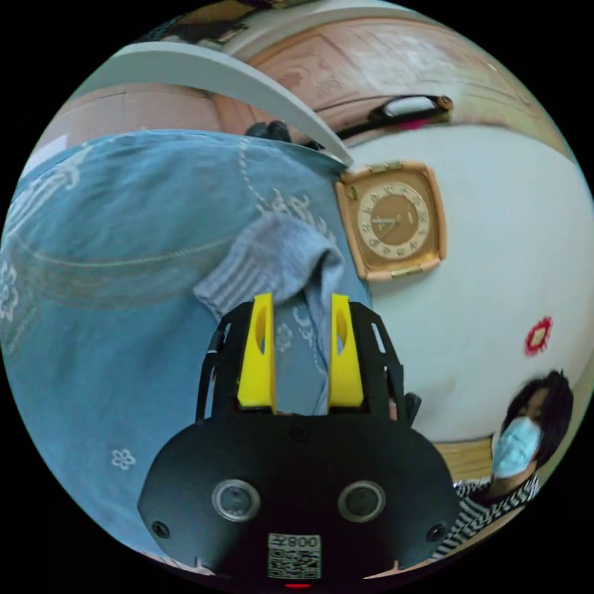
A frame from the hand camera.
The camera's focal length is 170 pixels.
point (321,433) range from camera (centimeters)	4.6
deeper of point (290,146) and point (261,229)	point (290,146)
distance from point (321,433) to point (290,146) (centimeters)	48.7
